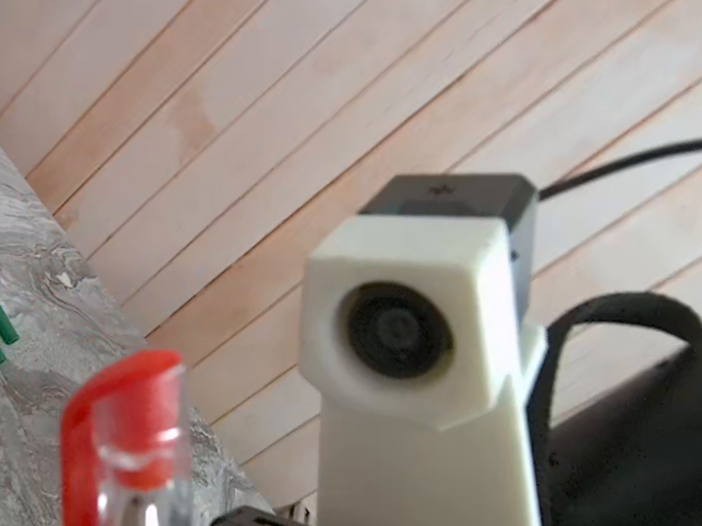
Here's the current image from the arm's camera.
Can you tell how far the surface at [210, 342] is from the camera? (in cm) 80.7
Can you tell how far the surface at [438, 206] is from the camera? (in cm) 13.9
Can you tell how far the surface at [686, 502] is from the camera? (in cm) 19.8
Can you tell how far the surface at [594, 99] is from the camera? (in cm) 76.6
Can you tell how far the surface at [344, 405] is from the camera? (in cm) 13.3
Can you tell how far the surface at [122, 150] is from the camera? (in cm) 76.2
